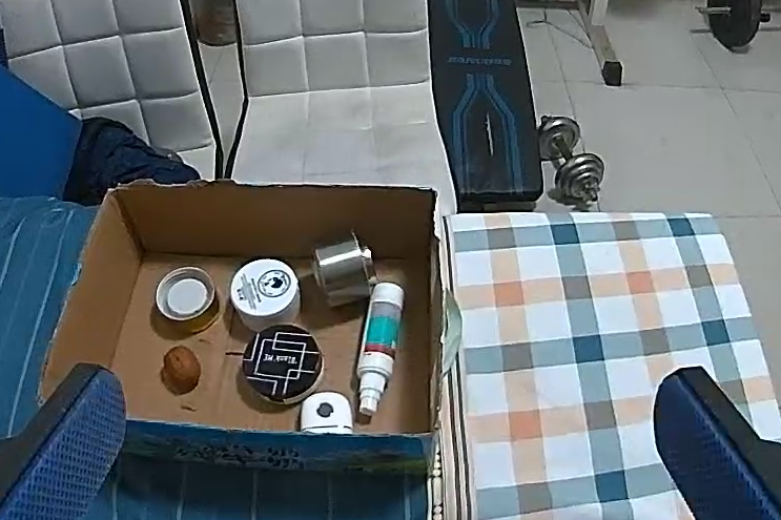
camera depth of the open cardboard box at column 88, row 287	56.9 centimeters.
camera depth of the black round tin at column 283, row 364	57.5 centimeters.
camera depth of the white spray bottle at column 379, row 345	58.3 centimeters.
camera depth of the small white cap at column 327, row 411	55.1 centimeters.
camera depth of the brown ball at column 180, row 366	57.3 centimeters.
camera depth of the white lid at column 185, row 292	63.3 centimeters.
